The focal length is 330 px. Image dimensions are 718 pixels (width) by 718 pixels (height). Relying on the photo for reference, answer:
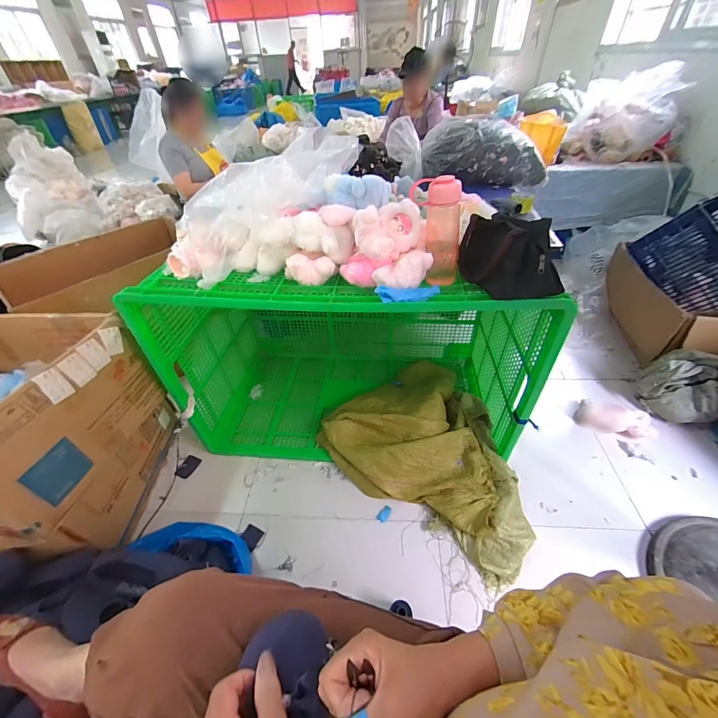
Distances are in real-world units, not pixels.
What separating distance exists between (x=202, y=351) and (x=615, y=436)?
5.040ft

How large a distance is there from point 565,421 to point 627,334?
0.715m

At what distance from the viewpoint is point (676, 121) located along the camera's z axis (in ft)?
6.029

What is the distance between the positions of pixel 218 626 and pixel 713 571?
1.186 m

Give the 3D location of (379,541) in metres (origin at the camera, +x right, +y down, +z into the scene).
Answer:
(0.061, 0.536, 0.968)

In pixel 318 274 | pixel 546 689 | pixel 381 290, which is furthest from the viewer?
pixel 318 274

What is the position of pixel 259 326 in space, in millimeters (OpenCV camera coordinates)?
(-452, -147, 1498)

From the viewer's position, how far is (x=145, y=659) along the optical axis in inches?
14.28

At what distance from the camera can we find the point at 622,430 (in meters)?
1.213

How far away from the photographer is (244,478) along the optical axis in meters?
1.144

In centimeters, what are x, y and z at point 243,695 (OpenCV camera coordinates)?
(-10.8, 31.7, 30.9)

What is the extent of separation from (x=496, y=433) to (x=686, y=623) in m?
0.887

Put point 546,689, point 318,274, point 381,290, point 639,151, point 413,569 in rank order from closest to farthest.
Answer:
point 546,689 → point 381,290 → point 318,274 → point 413,569 → point 639,151

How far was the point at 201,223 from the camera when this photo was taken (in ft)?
2.447

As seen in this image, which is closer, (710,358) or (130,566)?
(130,566)

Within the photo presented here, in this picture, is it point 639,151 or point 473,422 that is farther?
point 639,151

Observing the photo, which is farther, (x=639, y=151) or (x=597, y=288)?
(x=639, y=151)

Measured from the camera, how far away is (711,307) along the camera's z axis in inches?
55.88

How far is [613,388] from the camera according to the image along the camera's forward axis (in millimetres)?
1349

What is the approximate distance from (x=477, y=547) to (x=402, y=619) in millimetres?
570

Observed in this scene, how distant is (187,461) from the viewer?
1.214 meters

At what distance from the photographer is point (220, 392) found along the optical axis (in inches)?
49.91

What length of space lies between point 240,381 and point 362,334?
566 millimetres
